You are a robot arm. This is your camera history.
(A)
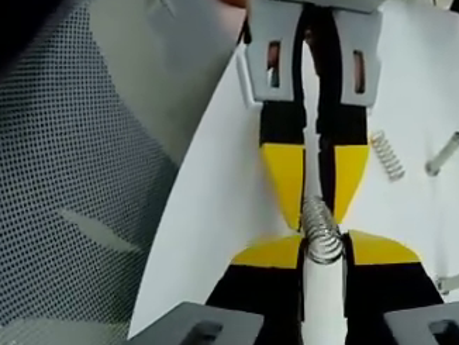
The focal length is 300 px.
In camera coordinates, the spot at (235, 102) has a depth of 31 cm.
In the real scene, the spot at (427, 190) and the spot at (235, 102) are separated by 21 cm, point to point.
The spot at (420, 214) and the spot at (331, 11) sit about 20 cm from each other.
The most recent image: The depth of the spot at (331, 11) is 14 cm.
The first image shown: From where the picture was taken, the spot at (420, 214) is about 23 cm away.
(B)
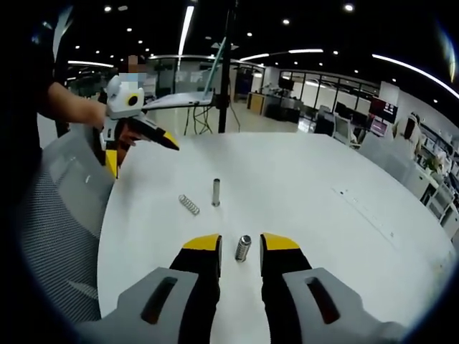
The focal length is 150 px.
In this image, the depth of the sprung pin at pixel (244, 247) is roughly 18 cm.
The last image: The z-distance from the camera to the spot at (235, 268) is 18 cm.
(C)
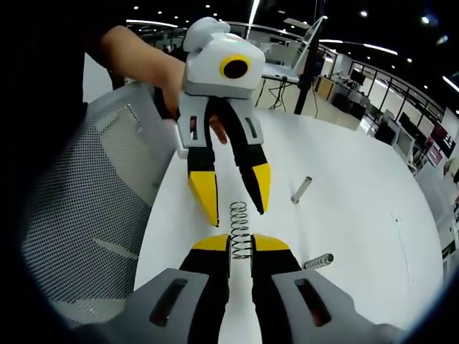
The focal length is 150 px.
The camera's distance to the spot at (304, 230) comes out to 21 cm.
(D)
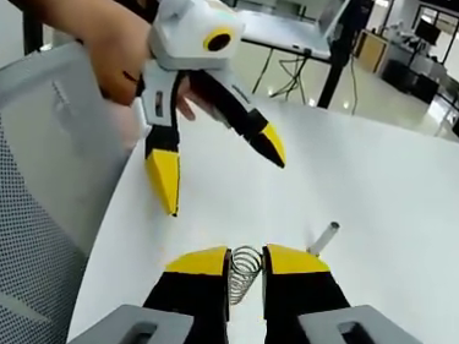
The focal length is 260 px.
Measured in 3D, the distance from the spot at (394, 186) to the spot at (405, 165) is 11 cm.
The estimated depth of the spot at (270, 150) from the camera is 27 cm.
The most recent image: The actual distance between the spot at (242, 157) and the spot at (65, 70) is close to 28 cm.
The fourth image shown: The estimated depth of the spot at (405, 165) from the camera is 48 cm.
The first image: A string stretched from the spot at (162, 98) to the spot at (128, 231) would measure 13 cm.
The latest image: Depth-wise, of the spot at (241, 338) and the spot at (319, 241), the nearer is the spot at (241, 338).
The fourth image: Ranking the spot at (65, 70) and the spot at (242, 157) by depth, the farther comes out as the spot at (242, 157).
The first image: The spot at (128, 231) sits 25 cm from the camera.
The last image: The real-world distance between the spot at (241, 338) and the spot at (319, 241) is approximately 13 cm.
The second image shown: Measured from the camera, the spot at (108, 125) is 20 cm away.
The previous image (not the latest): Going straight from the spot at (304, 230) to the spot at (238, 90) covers 22 cm.
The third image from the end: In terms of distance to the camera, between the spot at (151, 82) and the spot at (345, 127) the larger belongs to the spot at (151, 82).
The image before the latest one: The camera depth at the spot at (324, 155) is 37 cm.
